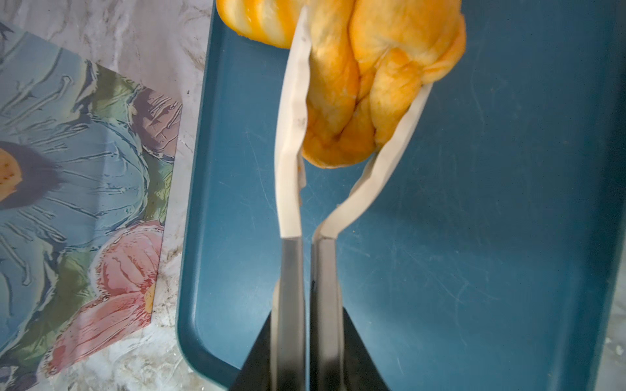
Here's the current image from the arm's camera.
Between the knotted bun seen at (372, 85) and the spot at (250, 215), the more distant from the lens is the spot at (250, 215).
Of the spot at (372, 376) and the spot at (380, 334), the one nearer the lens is the spot at (372, 376).
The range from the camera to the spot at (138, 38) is 22.8 cm.
